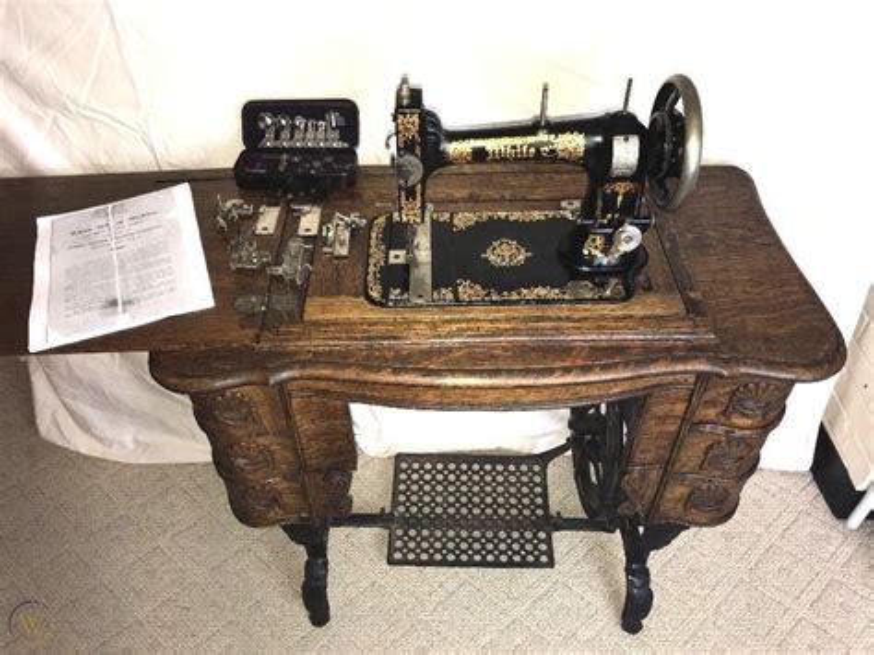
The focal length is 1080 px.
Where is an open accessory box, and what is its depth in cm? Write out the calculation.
Pixel: (299, 146)
Edge pixels: (240, 154), (358, 137)
Size in pixels = sqrt((358 - 240)**2 + (154 - 137)**2) = 119 px
True size ~ 15.9 cm
Depth = focal length * true size / size in pixels = 1080 * 15.9 / 119 = 144.3 cm
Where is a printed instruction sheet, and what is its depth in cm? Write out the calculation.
Pixel: (117, 268)
Edge pixels: (30, 310), (198, 231)
Size in pixels = sqrt((198 - 30)**2 + (310 - 231)**2) = 186 px
True size ~ 22.6 cm
Depth = focal length * true size / size in pixels = 1080 * 22.6 / 186 = 131.2 cm
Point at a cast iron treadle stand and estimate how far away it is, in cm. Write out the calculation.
Pixel: (500, 512)
Edge pixels: (297, 541), (685, 526)
Size in pixels = sqrt((685 - 297)**2 + (541 - 526)**2) = 388 px
True size ~ 61.6 cm
Depth = focal length * true size / size in pixels = 1080 * 61.6 / 388 = 171.5 cm
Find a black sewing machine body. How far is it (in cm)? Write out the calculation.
Pixel: (533, 238)
Edge pixels: (371, 253), (699, 157)
Size in pixels = sqrt((699 - 371)**2 + (253 - 157)**2) = 342 px
True size ~ 40.8 cm
Depth = focal length * true size / size in pixels = 1080 * 40.8 / 342 = 128.8 cm
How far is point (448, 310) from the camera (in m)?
1.261
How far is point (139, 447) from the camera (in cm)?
191.7
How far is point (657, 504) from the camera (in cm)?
142.8
